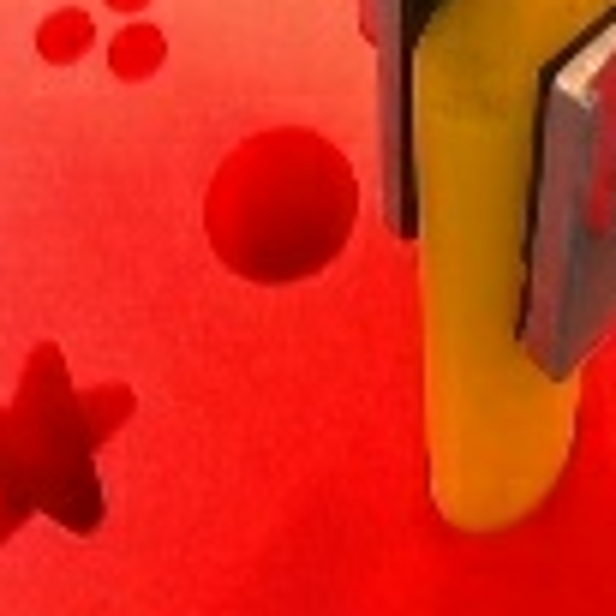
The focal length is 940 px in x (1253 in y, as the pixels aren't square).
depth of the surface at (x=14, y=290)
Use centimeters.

Close to 21.8cm.

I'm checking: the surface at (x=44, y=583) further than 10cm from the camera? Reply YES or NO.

YES.

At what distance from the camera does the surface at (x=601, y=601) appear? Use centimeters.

I'd say 16.5cm.

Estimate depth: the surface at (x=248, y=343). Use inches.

Approximately 8.0in.

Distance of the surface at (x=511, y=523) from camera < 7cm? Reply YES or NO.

NO.

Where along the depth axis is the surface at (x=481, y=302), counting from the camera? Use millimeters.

About 139mm.

